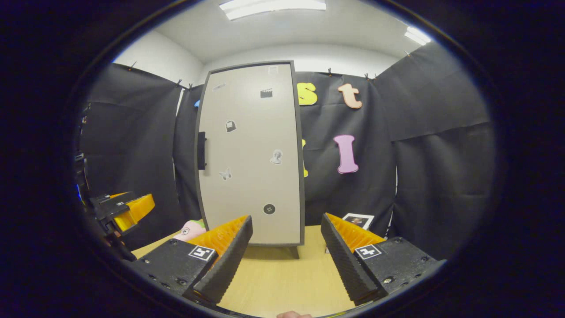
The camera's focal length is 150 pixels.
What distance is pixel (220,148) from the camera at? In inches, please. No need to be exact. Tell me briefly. Pixel (220,148) has a depth from the camera of 18 inches.
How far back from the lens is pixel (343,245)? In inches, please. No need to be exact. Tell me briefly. Pixel (343,245) lies at roughly 3 inches from the camera.
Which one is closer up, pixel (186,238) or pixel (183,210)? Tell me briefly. The nearer to the camera, of pixel (186,238) and pixel (183,210), is pixel (186,238).
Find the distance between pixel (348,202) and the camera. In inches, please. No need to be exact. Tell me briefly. Pixel (348,202) appears at a camera distance of 36 inches.
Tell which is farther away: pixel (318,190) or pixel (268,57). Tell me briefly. Of pixel (318,190) and pixel (268,57), the one sitting further away is pixel (268,57).
